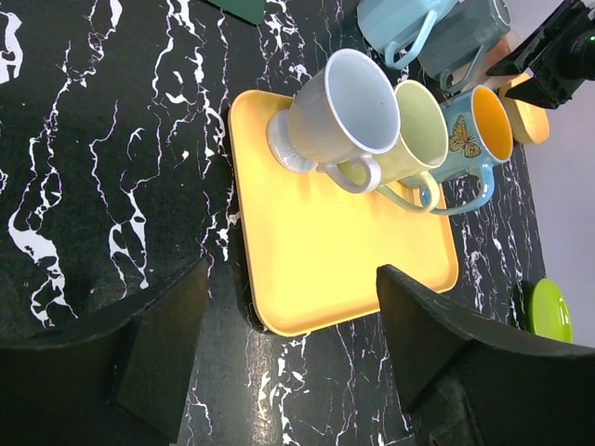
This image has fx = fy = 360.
quick check: the yellow tray seen at (325, 260) or the point at (464, 85) closer to cam? Reply in plain English.
Weighing the yellow tray seen at (325, 260) against the point at (464, 85) for camera distance, the nearer is the yellow tray seen at (325, 260).
quick check: the point at (467, 390) or the point at (291, 140) closer to cam? Reply in plain English.
Weighing the point at (467, 390) against the point at (291, 140) for camera distance, the nearer is the point at (467, 390).
quick check: the point at (333, 92) or the point at (224, 409) closer to cam? Reply in plain English.
Weighing the point at (333, 92) against the point at (224, 409) for camera distance, the nearer is the point at (224, 409).
